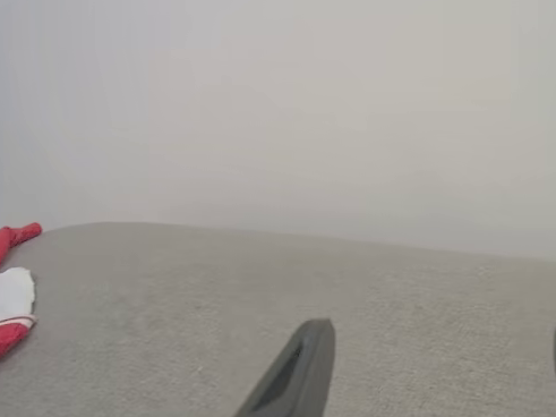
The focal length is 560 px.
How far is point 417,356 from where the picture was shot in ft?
0.99

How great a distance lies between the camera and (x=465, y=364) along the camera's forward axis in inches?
11.26

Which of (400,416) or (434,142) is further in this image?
(434,142)

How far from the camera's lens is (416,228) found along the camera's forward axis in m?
0.62

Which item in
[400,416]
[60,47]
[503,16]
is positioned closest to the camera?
[400,416]

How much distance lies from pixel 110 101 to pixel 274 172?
233 mm

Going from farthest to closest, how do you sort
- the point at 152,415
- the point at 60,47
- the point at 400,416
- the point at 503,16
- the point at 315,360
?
the point at 60,47 > the point at 503,16 > the point at 152,415 > the point at 400,416 > the point at 315,360

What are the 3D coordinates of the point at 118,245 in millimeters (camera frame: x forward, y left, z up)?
(571, 140, -35)

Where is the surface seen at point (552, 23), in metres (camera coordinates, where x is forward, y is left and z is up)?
(0.459, -0.237, 0.166)

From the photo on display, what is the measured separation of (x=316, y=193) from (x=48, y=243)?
27.2 centimetres

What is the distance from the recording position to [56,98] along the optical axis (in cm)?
83.0

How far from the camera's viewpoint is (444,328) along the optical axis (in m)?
0.32

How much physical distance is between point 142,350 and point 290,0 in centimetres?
37.4

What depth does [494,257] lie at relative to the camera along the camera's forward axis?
39.1 centimetres

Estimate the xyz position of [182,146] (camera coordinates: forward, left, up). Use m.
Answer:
(0.753, 0.111, 0.074)

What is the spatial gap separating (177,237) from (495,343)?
342 millimetres

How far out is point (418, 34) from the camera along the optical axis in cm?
53.2

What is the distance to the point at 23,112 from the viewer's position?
0.88 meters

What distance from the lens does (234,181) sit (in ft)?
2.41

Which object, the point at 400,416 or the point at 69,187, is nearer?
the point at 400,416

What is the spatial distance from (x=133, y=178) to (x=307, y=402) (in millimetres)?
760

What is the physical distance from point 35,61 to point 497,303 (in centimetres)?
69.4

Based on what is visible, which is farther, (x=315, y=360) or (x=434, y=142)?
(x=434, y=142)
